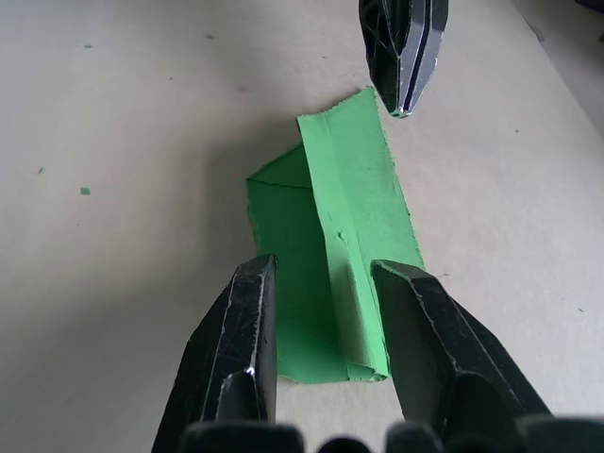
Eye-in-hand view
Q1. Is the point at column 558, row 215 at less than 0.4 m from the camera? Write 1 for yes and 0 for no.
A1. 1

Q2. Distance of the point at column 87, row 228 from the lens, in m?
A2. 0.113 m

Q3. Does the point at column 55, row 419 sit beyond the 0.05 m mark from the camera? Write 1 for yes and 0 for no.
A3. 1

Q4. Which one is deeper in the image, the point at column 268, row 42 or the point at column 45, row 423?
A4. the point at column 268, row 42

